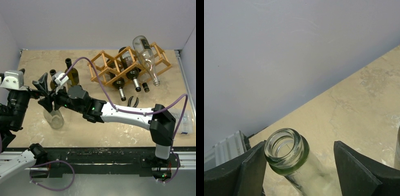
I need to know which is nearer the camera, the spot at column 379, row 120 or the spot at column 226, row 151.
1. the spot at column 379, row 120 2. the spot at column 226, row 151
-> 1
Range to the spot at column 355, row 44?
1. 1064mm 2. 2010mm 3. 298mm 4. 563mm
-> 4
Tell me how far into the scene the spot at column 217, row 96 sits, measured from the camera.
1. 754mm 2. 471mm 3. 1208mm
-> 2
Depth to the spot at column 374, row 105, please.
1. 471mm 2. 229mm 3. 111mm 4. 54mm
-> 1
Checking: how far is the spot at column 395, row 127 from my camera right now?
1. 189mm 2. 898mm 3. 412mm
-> 3
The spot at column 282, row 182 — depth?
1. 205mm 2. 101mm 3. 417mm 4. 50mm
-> 3
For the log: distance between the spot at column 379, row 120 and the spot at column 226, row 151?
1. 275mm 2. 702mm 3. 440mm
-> 3
